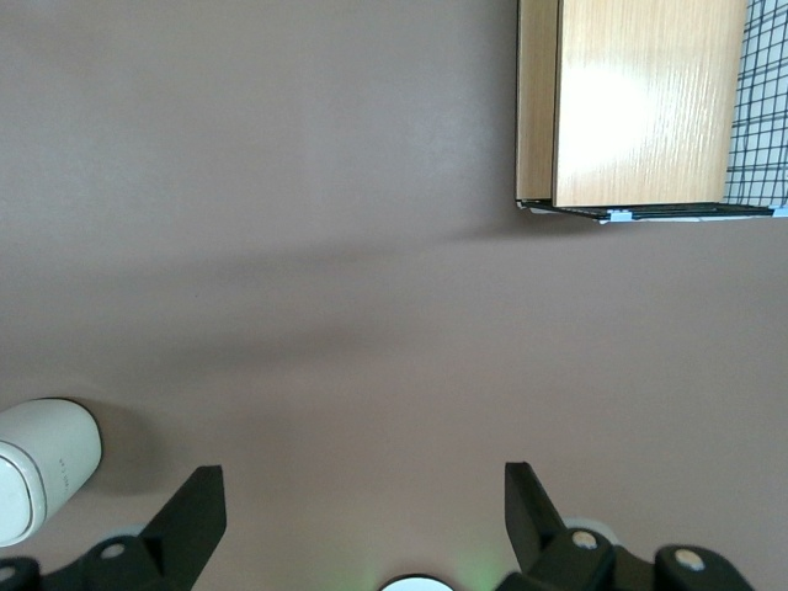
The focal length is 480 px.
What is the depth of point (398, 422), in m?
0.648
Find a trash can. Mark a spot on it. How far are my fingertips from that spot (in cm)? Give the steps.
Where the fingertips would meet: at (369, 459), depth ≈ 15.5 cm
Trash can: at (43, 474), depth ≈ 53.7 cm
Ahead = object depth - fingertip depth = 53.7 - 15.5 = 38.2 cm
Right of the fingertips ≈ -39.7 cm
Down from the fingertips ≈ 15.1 cm
Total distance = √(ahead² + right² + down²) = √(38.2² + (-39.7)² + 15.1²) = 57.1 cm
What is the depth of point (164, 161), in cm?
57.0
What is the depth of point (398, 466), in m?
0.663
